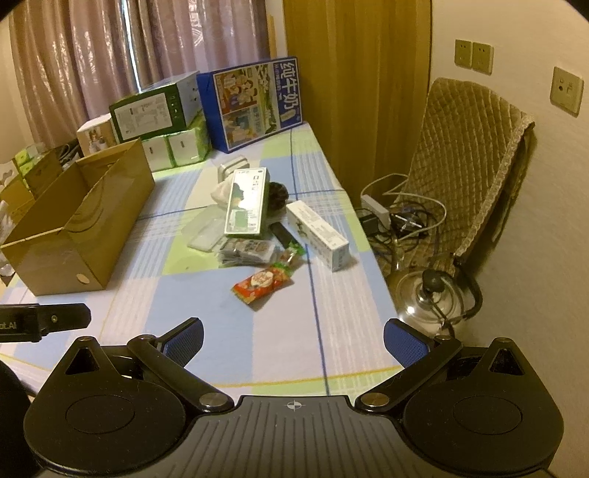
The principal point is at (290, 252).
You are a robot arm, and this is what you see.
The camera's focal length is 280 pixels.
Q1. Relative to the camera, where is the smaller green-ended sweet? Axes are x forward, y left, z up; units are cm.
A1. (37.5, 0.3, 0.0)

Q2. Please provide the camera-relative position of the red candy packet as an (x, y, z) triple in cm, using the convention x forward, y left, z up.
A2. (33.4, 3.8, -3.6)

Q3. What is the camera-relative position of the kettle, in cm, with the axes x forward, y left, z up?
A3. (47.6, -26.3, -8.4)

